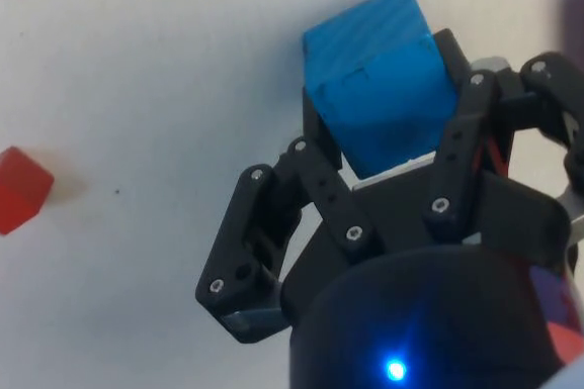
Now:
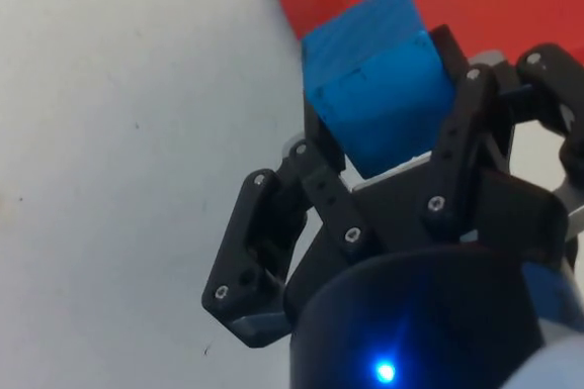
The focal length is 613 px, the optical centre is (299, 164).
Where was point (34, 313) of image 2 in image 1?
[81, 335]
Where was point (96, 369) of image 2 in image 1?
out of view
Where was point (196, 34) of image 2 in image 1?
[441, 24]
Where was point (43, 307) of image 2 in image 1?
[94, 330]
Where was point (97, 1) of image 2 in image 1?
out of view
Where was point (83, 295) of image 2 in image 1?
[152, 322]
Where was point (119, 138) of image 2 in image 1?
[281, 140]
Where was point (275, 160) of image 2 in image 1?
hidden
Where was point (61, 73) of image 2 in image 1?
[241, 41]
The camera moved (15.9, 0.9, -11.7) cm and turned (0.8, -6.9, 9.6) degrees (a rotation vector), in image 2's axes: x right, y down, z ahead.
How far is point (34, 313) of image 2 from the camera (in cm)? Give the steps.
Match in image 1: (81, 335)
Lens distortion: small
Corrected for the turn = (81, 335) rotated by (-0.8, 6.9, -9.6) degrees = (191, 366)
Parallax in x = 191 − 34 = 157 px
Pixels from centre = 191 − 299 = -108 px
Depth = (focal length × move right − pixels from centre × move ahead) ÷ parallax = (613 × 15.9 − (-108) × (-11.7)) ÷ 157 = (9746.7 − 1263.6) ÷ 157 = 8483.1 ÷ 157 = 54.0 cm
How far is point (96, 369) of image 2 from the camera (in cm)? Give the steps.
Match in image 1: out of view, so can't triangulate
Depth by eye ≈ 59.7 cm
